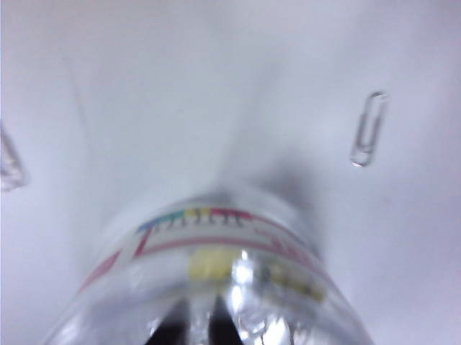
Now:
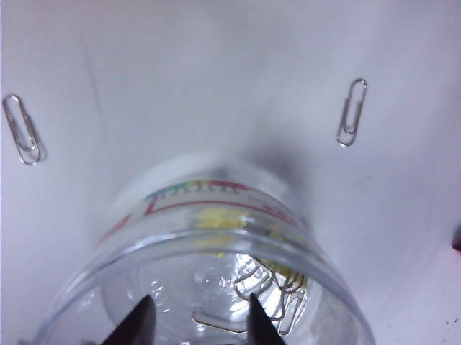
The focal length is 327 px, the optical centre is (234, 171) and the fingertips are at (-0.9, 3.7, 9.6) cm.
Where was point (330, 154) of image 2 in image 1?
[343, 176]
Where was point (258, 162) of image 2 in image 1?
[264, 185]
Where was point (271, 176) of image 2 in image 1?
[278, 199]
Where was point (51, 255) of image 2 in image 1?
[35, 291]
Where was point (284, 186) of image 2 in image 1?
[292, 210]
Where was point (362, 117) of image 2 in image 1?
[380, 134]
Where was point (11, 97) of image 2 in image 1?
out of view
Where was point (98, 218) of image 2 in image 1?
[86, 250]
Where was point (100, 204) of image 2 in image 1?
[88, 234]
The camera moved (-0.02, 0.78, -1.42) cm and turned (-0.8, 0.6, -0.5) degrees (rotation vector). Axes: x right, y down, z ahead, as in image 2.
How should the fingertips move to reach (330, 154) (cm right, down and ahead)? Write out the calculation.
Same point in image 1: (343, 176)
Lens distortion: small
Corrected for the turn = (343, 176) rotated by (0.8, -0.6, 0.5) degrees = (339, 172)
Shift in y = 172 - 154 = 18 px
Pixels from centre = 172 - 171 = 1 px
Depth = (focal length * move down - pixels from centre * move ahead) / shift = (327 * 0.78 - 1 * (-1.42)) / 18 = (255.06 - (-1.42)) / 18 = 256.48 / 18 = 14.2 cm
Right of the camera = (x - centre x) * depth / focal length = (330 - 234) * 14.2 / 327 = 4.2 cm
Down from the camera = (y - centre y) * depth / focal length = (154 - 171) * 14.2 / 327 = -0.7 cm
Offset = (right, down, depth) - fingertips = (4.2, -0.7, 14.2) - (-0.9, 3.7, 9.6) = (5.1, -4.4, 4.6) cm
Would closing now pinch that exact spot? no
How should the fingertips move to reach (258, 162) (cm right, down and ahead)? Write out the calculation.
Same point in image 1: (264, 185)
Lens distortion: small
Corrected for the turn = (264, 185) rotated by (0.8, -0.6, 0.5) degrees = (260, 181)
Shift in y = 181 - 162 = 19 px
Pixels from centre = 181 - 171 = 10 px
Depth = (focal length * move down - pixels from centre * move ahead) / shift = (327 * 0.78 - 10 * (-1.42)) / 19 = (255.06 - (-14.2)) / 19 = 269.26 / 19 = 14.2 cm
Right of the camera = (x - centre x) * depth / focal length = (258 - 234) * 14.2 / 327 = 1.0 cm
Down from the camera = (y - centre y) * depth / focal length = (162 - 171) * 14.2 / 327 = -0.4 cm
Offset = (right, down, depth) - fingertips = (1.0, -0.4, 14.2) - (-0.9, 3.7, 9.6) = (1.9, -4.1, 4.6) cm
Would closing now pinch that exact spot? no
